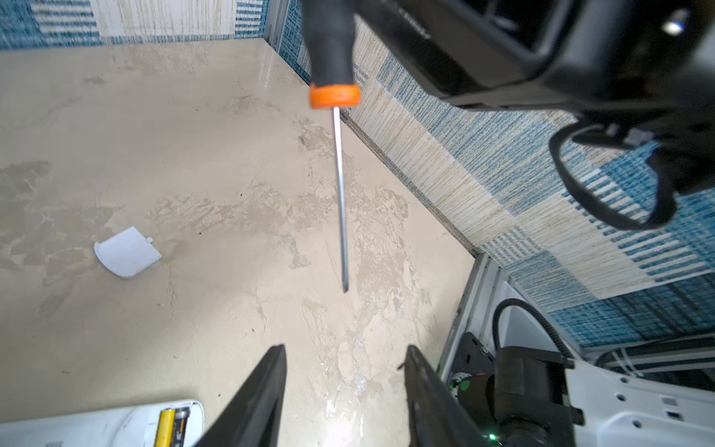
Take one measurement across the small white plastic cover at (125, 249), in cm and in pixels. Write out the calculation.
True size ≈ 5.1 cm
Opposite edges: (116, 234), (139, 273)
Size in pixels = √((139 - 116)² + (273 - 234)²) = 45 px
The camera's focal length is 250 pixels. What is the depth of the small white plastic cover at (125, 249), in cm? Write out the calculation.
Distance = focal length · true size / size in pixels = 250 · 5.1 / 45 = 28.3 cm
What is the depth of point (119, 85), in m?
0.381
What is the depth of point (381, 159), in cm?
59.6
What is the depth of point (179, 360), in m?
0.253
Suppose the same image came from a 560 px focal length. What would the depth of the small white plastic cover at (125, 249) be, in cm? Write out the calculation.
Distance = focal length · true size / size in pixels = 560 · 5.1 / 45 = 63.5 cm
